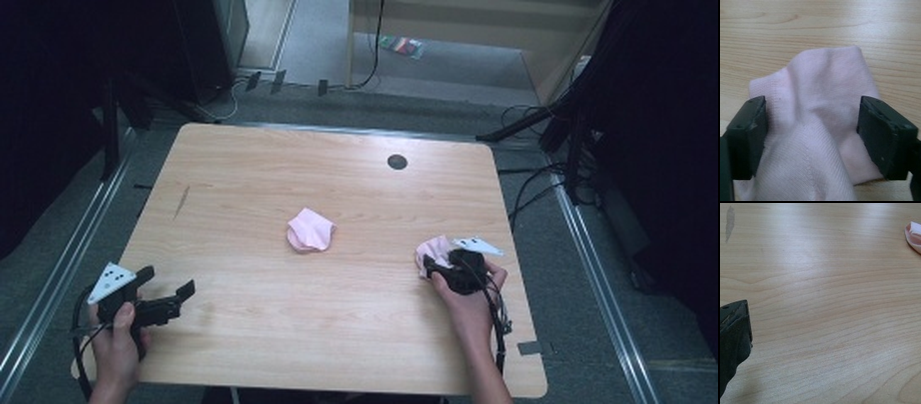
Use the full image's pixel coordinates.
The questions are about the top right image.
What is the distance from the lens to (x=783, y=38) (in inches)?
6.05

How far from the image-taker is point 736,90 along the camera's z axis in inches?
5.01

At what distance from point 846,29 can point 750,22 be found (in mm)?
89

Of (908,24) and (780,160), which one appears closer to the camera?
(780,160)

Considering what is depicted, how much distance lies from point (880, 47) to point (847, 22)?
0.125 feet

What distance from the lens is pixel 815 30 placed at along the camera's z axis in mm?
157

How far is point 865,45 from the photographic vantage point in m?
0.15

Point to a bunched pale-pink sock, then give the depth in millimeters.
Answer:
[818, 121], 86 millimeters

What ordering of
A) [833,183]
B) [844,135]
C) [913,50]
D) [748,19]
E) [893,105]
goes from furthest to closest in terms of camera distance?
[748,19]
[913,50]
[893,105]
[844,135]
[833,183]

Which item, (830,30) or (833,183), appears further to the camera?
(830,30)

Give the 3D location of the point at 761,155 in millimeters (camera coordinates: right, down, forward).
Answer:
(-27, 25, 81)

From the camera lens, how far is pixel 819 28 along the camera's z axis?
0.16m

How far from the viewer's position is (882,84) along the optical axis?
0.425 ft

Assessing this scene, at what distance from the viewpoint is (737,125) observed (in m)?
0.07

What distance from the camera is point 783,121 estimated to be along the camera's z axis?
92 mm

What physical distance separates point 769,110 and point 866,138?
50mm

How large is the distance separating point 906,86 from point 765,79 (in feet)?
0.30

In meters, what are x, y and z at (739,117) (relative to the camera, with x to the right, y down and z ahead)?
(-0.033, 0.007, 0.070)
